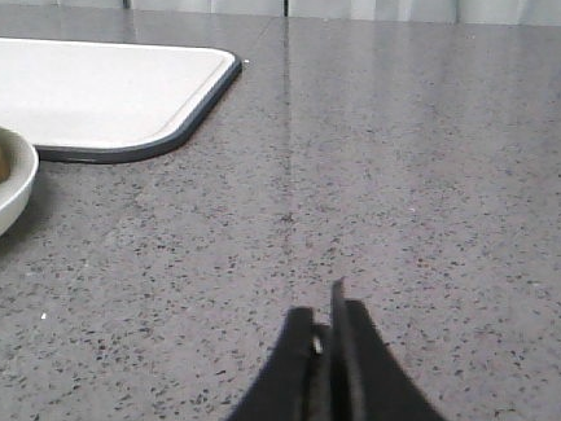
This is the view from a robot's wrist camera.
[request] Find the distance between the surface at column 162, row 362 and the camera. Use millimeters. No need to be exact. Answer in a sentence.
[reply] It's about 235 millimetres away.
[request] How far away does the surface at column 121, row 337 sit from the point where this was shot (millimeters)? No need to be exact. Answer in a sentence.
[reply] It's roughly 247 millimetres from the lens.
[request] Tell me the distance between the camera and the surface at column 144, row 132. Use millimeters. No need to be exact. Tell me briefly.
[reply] Maybe 410 millimetres.
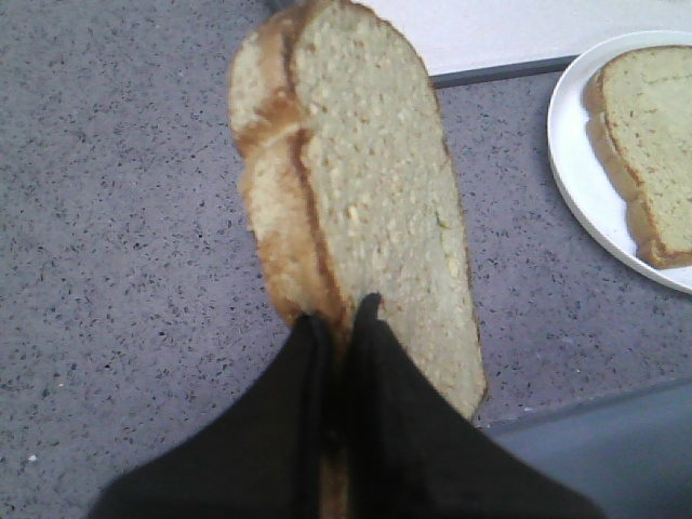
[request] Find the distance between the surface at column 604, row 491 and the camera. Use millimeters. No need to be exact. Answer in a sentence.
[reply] It's about 241 millimetres away.
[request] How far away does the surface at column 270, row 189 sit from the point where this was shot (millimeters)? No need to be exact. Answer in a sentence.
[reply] It's roughly 115 millimetres from the lens.
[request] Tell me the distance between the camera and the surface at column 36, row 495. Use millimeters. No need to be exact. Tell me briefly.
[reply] Maybe 232 millimetres.
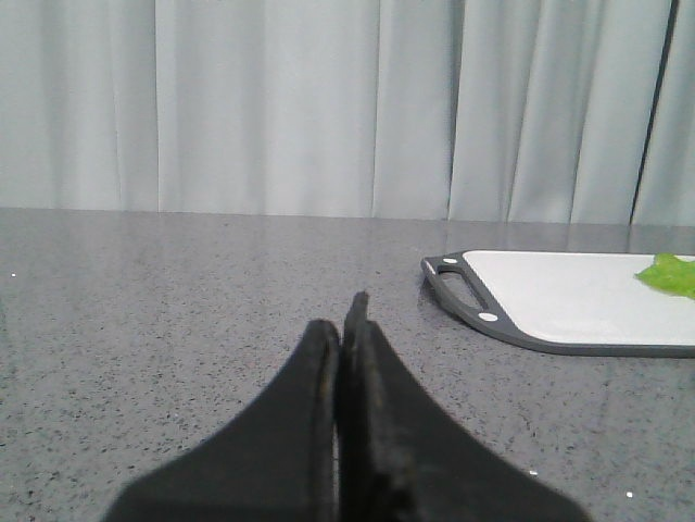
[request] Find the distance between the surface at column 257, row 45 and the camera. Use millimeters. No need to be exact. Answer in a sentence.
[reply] It's about 703 millimetres away.
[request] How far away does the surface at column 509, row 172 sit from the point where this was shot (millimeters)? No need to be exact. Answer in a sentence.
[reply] It's roughly 772 millimetres from the lens.
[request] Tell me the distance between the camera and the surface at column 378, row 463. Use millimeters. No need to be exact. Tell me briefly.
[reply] Maybe 69 millimetres.
